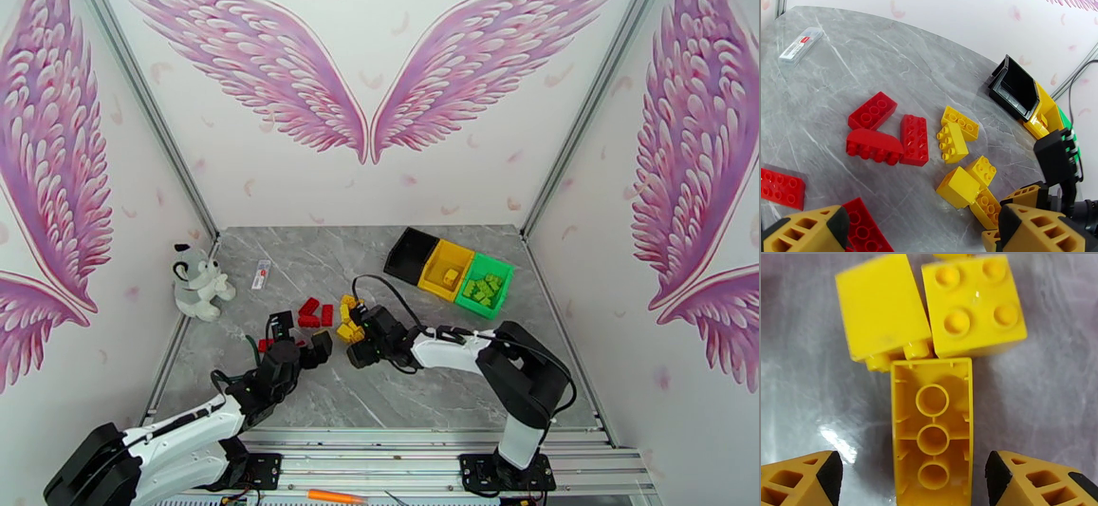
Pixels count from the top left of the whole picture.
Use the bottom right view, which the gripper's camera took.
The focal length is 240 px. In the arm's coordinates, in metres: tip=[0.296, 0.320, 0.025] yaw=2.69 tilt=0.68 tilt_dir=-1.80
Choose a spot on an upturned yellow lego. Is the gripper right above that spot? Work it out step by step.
Upturned yellow lego: pixel (932, 432)
Where the gripper would land: (917, 464)
Gap right in the image: about 0.006 m
Gap up in the image: about 0.014 m
Image right, in the arm's axes = (cos(yaw), sin(yaw)) = (cos(2.69), sin(2.69)) = (-0.900, 0.436)
Image up, in the arm's axes = (-sin(yaw), cos(yaw)) = (-0.436, -0.900)
Move = gap right * image right + gap up * image up = 0.006 * (-0.900, 0.436) + 0.014 * (-0.436, -0.900) = (-0.012, -0.010) m
New position = tip + move = (0.296, 0.320) + (-0.012, -0.010) = (0.284, 0.310) m
Length of the move = sqrt((-0.012)^2 + (-0.010)^2) = 0.016 m
Lined up (within 0.02 m)? 0.016 < 0.02, so yes
